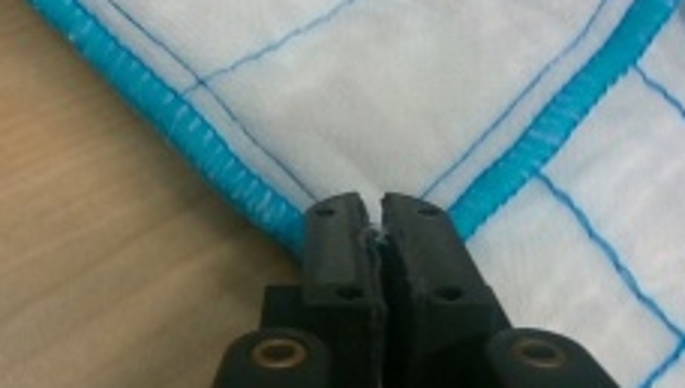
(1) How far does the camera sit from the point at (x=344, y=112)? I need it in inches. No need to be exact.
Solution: 5 in
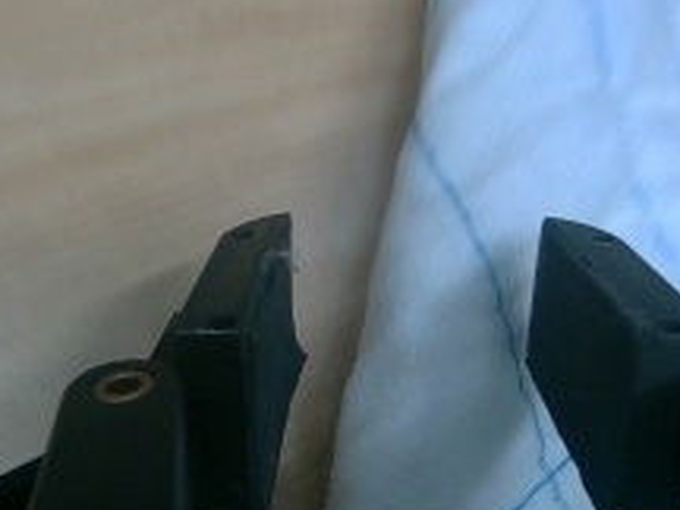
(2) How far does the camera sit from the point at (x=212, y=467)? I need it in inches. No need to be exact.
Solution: 3 in
